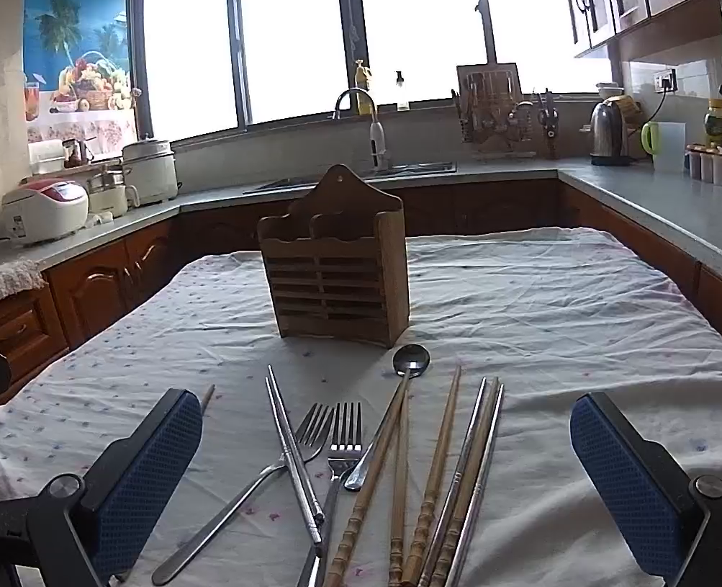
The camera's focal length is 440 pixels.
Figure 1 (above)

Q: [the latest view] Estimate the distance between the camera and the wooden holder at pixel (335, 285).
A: The depth is 45.9 centimetres.
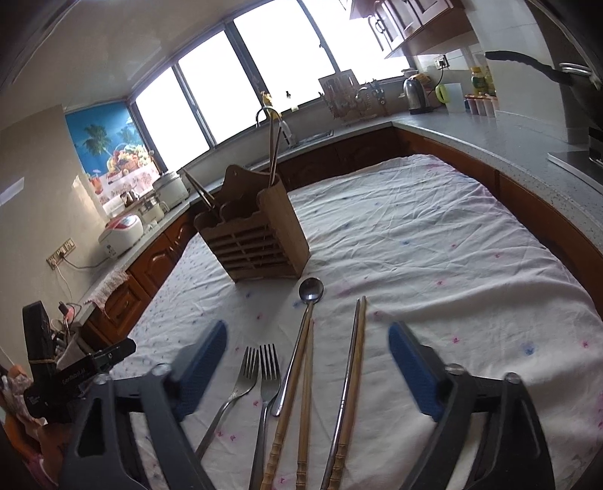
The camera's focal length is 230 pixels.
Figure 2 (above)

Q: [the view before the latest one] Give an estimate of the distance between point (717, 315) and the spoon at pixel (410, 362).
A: roughly 41.8 centimetres
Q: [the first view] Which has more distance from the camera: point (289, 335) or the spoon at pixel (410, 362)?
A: Point (289, 335), I'd say.
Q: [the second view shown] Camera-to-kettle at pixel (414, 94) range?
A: The kettle at pixel (414, 94) sits about 96.5 centimetres away.
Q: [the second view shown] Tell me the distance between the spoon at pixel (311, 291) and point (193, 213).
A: About 151.2 centimetres, straight-line.
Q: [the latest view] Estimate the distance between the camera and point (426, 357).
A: The camera is 7.8 centimetres from point (426, 357).
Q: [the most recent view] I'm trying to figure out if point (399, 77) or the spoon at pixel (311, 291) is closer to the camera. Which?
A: Should be the spoon at pixel (311, 291).
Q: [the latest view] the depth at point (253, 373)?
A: The depth is 23.0 centimetres.
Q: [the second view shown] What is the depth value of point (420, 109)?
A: 100.3 centimetres.
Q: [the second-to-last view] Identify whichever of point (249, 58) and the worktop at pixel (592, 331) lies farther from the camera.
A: It's point (249, 58).
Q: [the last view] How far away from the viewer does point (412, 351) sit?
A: I'd say 8.4 centimetres.
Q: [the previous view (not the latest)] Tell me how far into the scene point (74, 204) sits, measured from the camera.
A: That's 130.9 centimetres.
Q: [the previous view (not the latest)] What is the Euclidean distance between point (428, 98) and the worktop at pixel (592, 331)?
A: Close to 186.6 centimetres.
